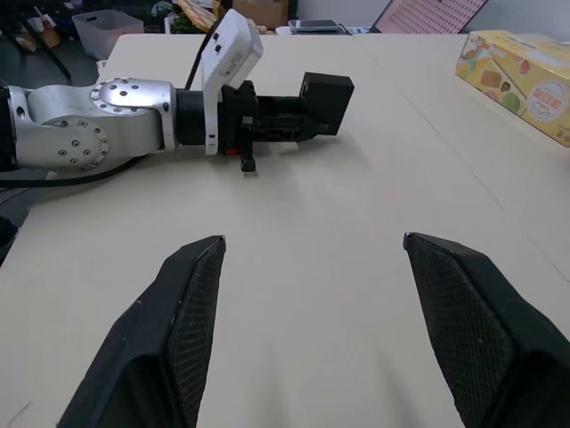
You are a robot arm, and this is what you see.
When the box at (x=325, y=93) and the spot at (x=217, y=31) are compared by camera distance, the farther is the box at (x=325, y=93).
A straight line from the box at (x=325, y=93) to the spot at (x=191, y=107) would be 11.8 centimetres long.
The spot at (x=435, y=28) sits 87.2 centimetres from the camera.
The spot at (x=99, y=297) has a depth from the camera of 22.1 centimetres.
